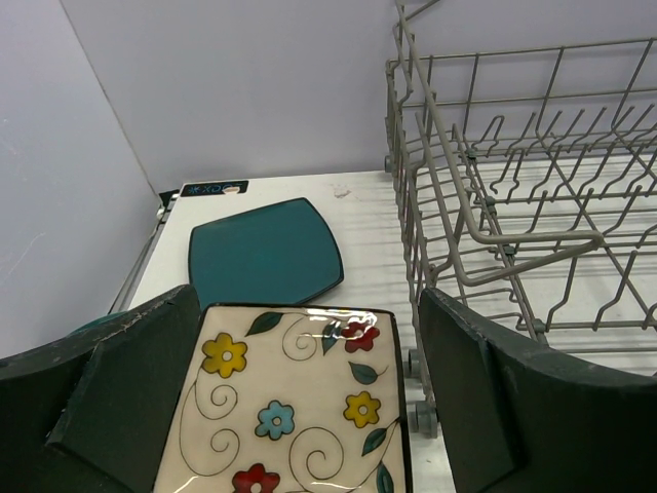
left shift needed to align gripper with the cream floral square plate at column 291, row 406? -> Yes
What distance along the pointing axis separates the jaws from the cream floral square plate? Roughly is fine. -> Approximately 4 centimetres
